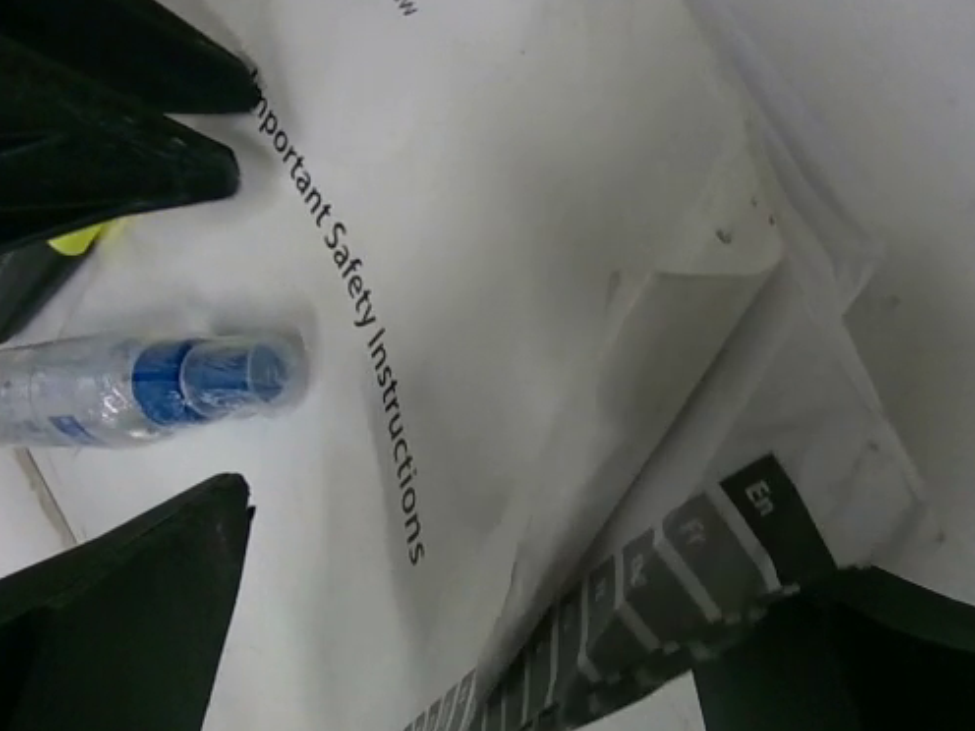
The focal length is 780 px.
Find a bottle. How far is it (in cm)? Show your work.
Location: (99, 390)
Edges: (130, 336), (131, 444)
Apparent size = sqrt((131 - 130)^2 + (444 - 336)^2) = 108 px
True size ≈ 3.0 cm
Depth = focal length * true size / apparent size = 780 * 3.0 / 108 = 21.7 cm
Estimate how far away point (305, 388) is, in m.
0.205
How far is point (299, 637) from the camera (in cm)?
22.1
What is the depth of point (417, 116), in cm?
17.3
